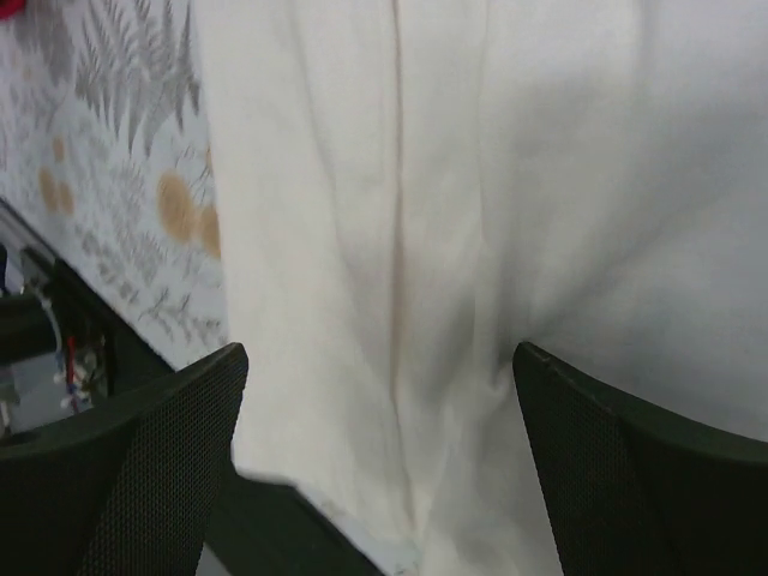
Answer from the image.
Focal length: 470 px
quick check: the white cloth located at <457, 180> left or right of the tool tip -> right
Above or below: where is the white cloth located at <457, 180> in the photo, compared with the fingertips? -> above
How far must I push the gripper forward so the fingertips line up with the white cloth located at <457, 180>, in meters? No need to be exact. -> 0.05 m
